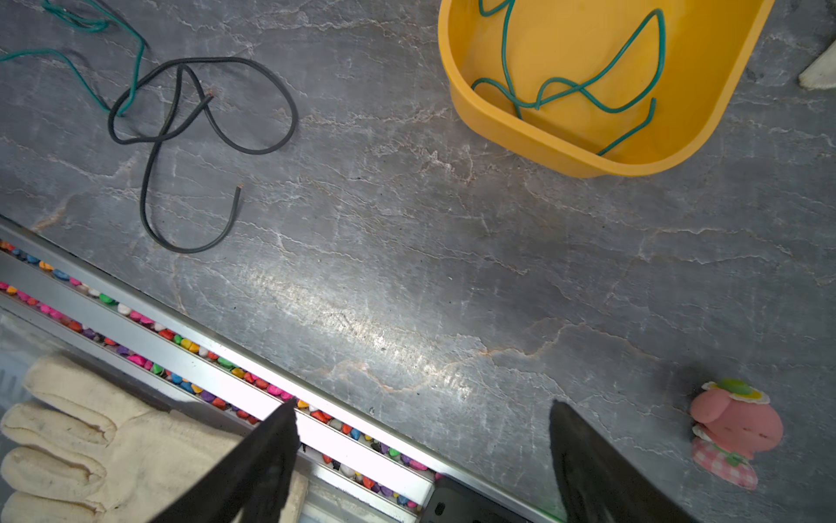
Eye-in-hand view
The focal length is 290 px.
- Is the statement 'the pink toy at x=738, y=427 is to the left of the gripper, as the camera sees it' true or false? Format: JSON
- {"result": "false"}
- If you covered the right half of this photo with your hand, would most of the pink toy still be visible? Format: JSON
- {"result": "no"}
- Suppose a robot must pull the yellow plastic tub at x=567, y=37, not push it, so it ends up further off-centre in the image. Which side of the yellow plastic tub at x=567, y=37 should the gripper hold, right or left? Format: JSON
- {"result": "right"}
